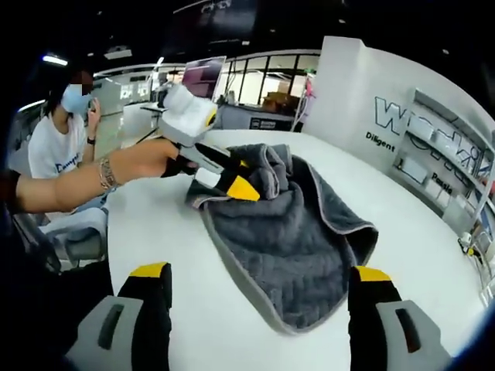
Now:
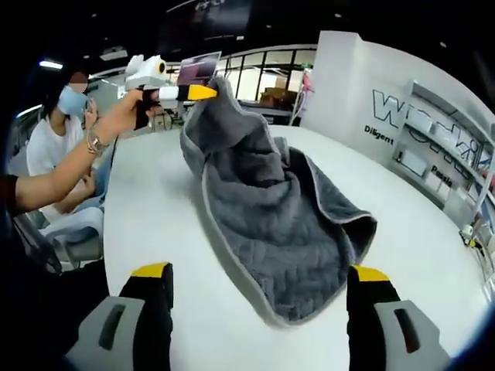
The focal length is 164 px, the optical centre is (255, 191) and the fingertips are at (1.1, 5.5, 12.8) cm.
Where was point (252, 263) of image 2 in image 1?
[261, 275]
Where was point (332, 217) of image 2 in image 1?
[336, 228]
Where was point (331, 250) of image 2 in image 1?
[335, 259]
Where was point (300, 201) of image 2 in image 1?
[304, 211]
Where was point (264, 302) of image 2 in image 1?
[272, 311]
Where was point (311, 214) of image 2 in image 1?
[315, 223]
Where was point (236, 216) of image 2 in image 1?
[243, 227]
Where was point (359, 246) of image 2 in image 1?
[360, 255]
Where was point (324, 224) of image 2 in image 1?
[328, 234]
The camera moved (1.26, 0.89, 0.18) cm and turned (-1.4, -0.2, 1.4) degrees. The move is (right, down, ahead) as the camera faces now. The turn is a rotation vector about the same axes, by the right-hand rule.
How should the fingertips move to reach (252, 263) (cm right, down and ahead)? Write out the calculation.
In image 1: (261, 275)
Lens distortion: too large to triangulate
Depth ~ 17.8 cm
Right of the camera ~ -0.4 cm
Down from the camera ~ 8.3 cm
From the fingertips = (right, down, depth) - fingertips = (-0.4, 8.3, 17.8) - (1.1, 5.5, 12.8) = (-1.5, 2.8, 5.0) cm
Between the fingers? no
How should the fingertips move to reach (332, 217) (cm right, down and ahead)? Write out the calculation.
In image 1: (336, 228)
Lens distortion: too large to triangulate
Depth ~ 23.7 cm
Right of the camera ~ 12.2 cm
Down from the camera ~ 4.1 cm
From the fingertips = (right, down, depth) - fingertips = (12.2, 4.1, 23.7) - (1.1, 5.5, 12.8) = (11.1, -1.4, 10.9) cm
Between the fingers? no
